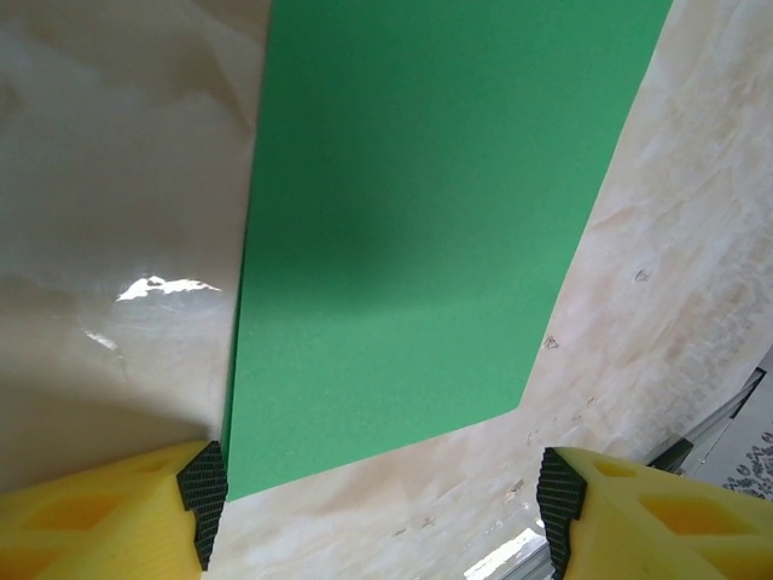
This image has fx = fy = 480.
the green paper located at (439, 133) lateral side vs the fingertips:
Right
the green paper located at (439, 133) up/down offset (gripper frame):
Up 6.0cm
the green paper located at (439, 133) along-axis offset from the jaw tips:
2.4cm
